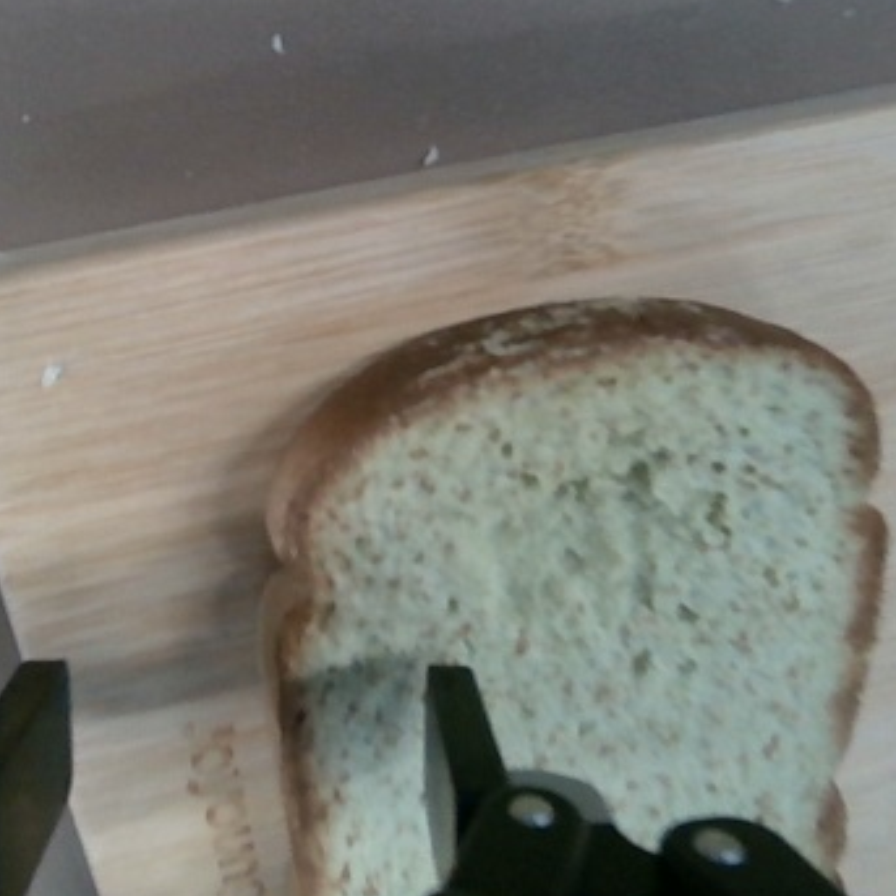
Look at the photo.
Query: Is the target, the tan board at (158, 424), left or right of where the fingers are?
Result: Going by the photo, left.
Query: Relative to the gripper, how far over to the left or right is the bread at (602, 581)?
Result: Roughly 5.6 centimeters to the right for the bread at (602, 581).
